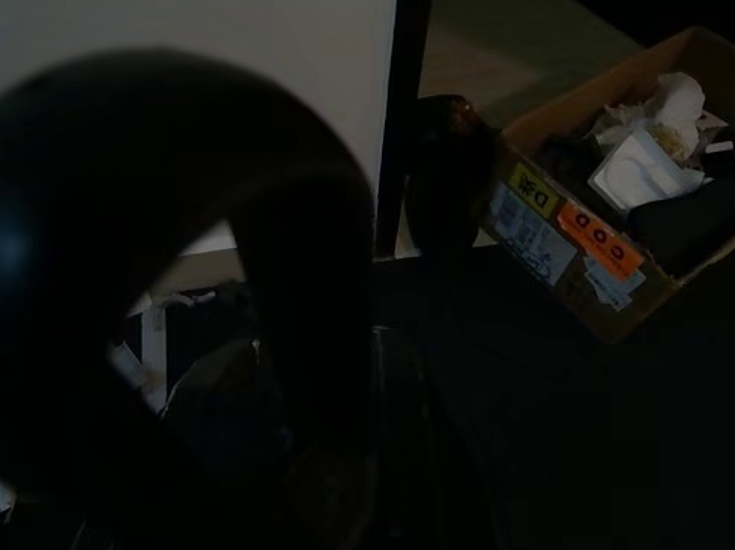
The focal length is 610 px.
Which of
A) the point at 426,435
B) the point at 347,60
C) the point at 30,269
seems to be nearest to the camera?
the point at 30,269

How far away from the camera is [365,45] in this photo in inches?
21.62

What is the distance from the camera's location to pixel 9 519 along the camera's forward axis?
0.619 metres

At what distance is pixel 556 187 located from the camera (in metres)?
0.690

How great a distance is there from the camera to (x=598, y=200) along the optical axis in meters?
0.719

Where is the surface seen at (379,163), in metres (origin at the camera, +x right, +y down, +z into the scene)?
(0.013, -0.125, 0.674)

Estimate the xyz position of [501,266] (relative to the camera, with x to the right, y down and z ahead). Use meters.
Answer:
(0.181, -0.011, 0.823)

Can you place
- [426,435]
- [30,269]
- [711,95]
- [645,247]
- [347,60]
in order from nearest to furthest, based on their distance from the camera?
[30,269] → [426,435] → [347,60] → [645,247] → [711,95]

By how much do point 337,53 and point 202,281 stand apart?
347mm

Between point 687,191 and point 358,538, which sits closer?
point 358,538

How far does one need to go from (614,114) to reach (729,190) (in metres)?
0.180

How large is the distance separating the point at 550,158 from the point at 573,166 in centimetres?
3.0

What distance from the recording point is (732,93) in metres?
0.866

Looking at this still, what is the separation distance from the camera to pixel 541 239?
2.472 ft

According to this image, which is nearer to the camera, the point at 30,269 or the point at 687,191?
the point at 30,269

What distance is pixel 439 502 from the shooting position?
0.202ft

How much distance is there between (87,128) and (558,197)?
692mm

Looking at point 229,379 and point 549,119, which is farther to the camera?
point 549,119

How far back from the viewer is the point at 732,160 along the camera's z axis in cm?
83.6

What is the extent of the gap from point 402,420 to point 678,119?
844mm

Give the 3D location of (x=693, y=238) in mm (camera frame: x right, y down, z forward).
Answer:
(387, -44, 717)

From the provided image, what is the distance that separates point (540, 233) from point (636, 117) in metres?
0.233

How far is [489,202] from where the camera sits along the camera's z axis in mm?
800
